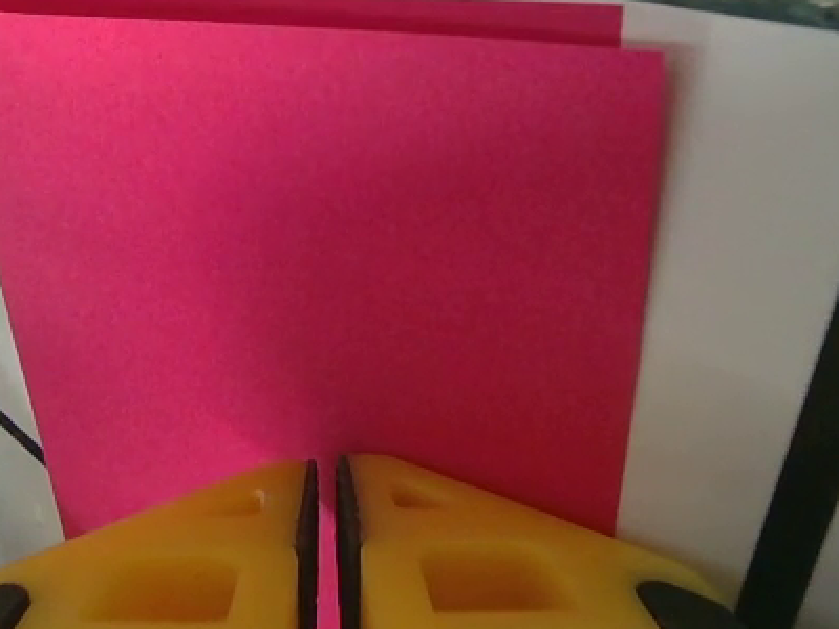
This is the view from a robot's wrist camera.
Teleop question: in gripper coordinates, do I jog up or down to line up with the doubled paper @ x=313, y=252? up
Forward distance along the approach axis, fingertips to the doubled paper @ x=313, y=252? ~0.005 meters
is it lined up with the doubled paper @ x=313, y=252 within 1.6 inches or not yes
